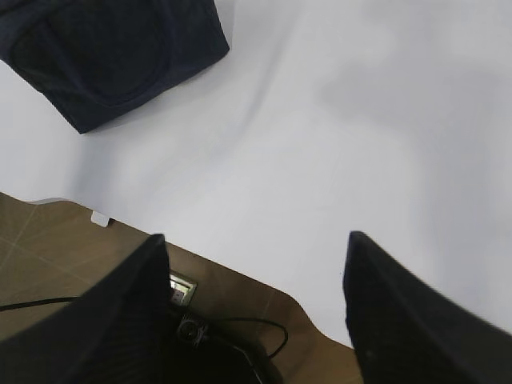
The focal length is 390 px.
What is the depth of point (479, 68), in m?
0.49
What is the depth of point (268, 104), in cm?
51.1
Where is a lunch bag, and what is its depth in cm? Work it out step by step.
Position in the image: (103, 56)
Endpoints: (10, 66), (208, 66)
Size in pixels = 208 - 10 = 198 px
True size ≈ 22.3 cm
Distance = focal length * true size / size in pixels = 390 * 22.3 / 198 = 43.9 cm
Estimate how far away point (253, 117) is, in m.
0.51
